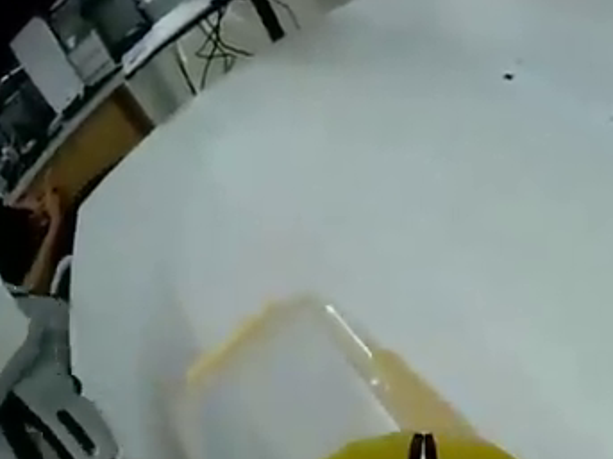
estimated depth of the surface at (606, 56): 11.5 inches.
the surface at (356, 325) camera range: 9.4 inches.
camera-to-surface at (449, 177) distance: 10.9 inches.
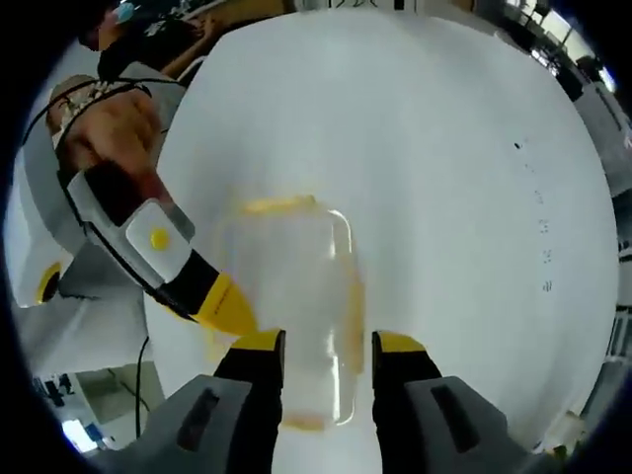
estimated depth of the surface at (465, 282): 7.0 inches.
the surface at (367, 126) camera range: 8.5 inches.
camera-to-surface at (379, 161) distance: 8.2 inches.
